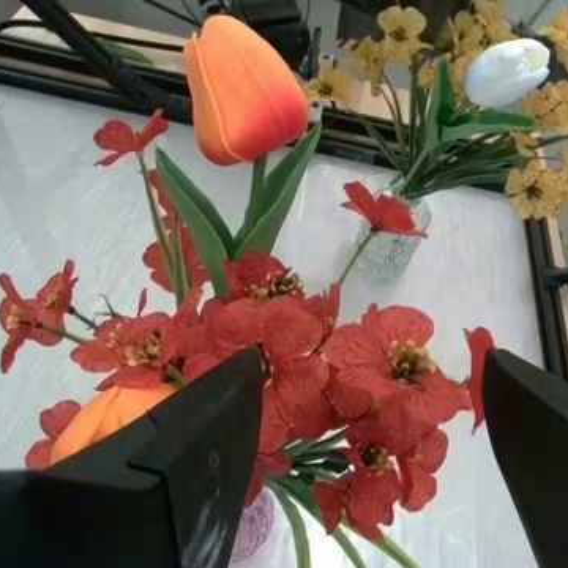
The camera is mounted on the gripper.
After going 12 cm forward, am I still short of the green leaf at (283, 179)?
Answer: No
how far is the pink vase off the gripper line vertically in the hand cam
Use centimeters.
Answer: Offset is 24.9 cm down.
Could you tell me the side and height adjustment to line the gripper up with the orange tulip at (248, 97)? Use centimeters.
Answer: 3.4 cm to the left and 5.5 cm up should do it.
How far ahead of the fingertips is the orange tulip at (248, 97), measured along the gripper's pointing direction? Use centimeters.
Answer: 6.2 cm from the fingertips.
how far left right up down to get on the green leaf at (283, 179)
Use centimeters.
Answer: 2.7 cm to the left and 2.8 cm up, roughly.
